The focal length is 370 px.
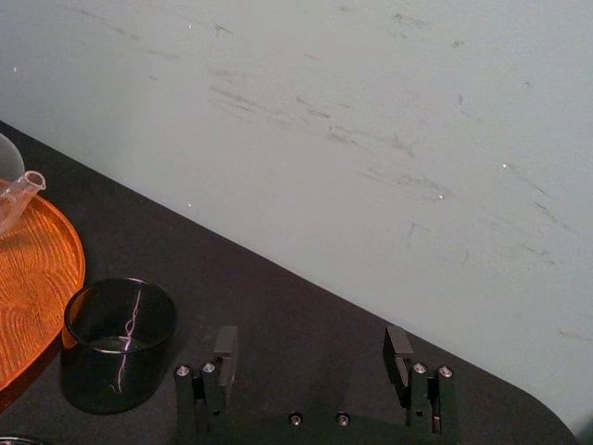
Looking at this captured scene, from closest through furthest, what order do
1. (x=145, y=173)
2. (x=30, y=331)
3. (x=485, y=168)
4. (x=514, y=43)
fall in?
(x=30, y=331), (x=514, y=43), (x=485, y=168), (x=145, y=173)

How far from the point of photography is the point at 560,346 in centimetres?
39.1

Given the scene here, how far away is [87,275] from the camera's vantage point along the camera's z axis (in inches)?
12.61

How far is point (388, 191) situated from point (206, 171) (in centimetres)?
21.3

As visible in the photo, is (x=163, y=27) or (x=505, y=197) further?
(x=163, y=27)

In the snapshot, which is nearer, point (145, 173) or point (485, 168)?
point (485, 168)

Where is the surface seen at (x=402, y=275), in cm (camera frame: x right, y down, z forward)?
(11.7, 5.4, 41.0)

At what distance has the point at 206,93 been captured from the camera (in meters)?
0.40

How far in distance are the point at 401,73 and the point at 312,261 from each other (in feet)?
0.73

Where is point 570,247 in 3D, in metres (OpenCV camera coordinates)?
(0.265, 0.018, 0.353)

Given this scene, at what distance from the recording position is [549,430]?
0.37 m

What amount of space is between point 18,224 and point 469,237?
1.450 feet

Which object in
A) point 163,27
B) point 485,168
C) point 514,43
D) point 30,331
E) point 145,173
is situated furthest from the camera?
point 145,173

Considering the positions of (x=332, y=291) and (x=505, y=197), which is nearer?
(x=505, y=197)

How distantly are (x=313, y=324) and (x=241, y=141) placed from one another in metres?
0.21

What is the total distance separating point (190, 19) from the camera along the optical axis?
379 millimetres

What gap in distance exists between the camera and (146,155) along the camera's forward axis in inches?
17.80

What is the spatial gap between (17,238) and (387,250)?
0.36 m

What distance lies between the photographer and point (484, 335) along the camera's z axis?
40.9 cm

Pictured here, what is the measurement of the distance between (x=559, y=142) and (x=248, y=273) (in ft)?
1.07

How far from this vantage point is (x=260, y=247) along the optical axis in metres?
0.45

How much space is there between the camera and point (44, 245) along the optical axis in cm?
33.0

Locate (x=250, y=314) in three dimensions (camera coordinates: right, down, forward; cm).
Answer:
(-4.6, 8.3, 35.1)
